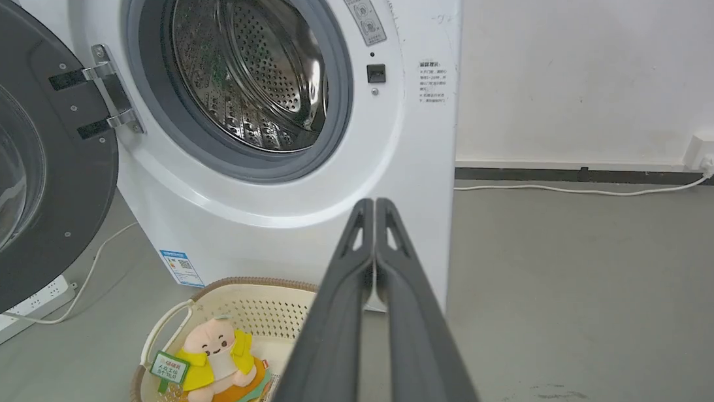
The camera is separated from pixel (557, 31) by 718 millimeters.
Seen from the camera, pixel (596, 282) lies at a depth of 653 millimeters.
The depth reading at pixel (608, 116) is 796 millimeters.
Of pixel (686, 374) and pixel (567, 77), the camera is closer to pixel (686, 374).
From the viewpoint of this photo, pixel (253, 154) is 565 millimeters away.
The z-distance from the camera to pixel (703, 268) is 632 millimeters.
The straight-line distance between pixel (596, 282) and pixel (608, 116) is 446 millimeters.
